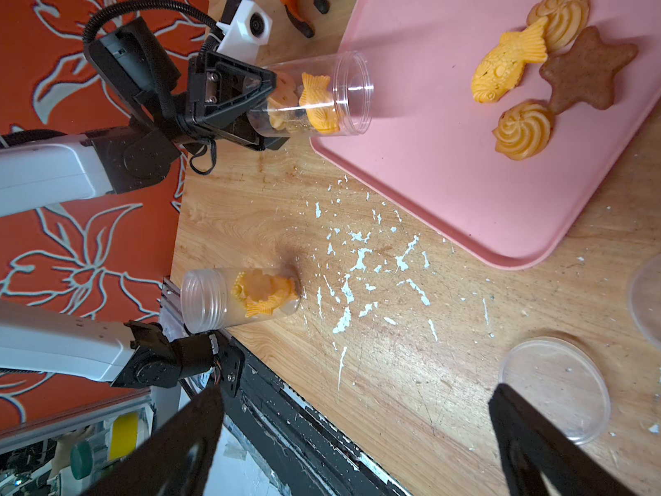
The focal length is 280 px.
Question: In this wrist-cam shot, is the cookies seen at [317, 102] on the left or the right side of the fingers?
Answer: Left

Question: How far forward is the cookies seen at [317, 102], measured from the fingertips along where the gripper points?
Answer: 9.3 inches

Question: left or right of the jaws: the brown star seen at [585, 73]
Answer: Right

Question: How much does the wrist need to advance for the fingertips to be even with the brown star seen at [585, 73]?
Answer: 6.0 inches

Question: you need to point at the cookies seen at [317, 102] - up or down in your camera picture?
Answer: Up

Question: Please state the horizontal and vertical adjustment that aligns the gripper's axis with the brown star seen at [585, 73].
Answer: 6.0 inches right and 3.9 inches up

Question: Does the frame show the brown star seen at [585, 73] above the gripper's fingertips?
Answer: Yes

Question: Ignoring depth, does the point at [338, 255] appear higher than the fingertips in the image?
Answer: Yes

